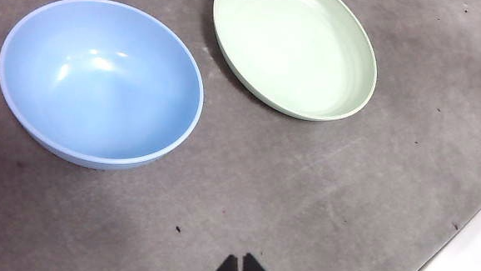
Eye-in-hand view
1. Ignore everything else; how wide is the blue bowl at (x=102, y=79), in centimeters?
13.3 centimeters
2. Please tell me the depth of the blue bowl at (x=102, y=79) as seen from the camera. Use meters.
0.315 meters
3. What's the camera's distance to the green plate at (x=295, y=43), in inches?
17.2 inches
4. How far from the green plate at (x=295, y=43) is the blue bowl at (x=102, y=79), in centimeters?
22.6 centimeters
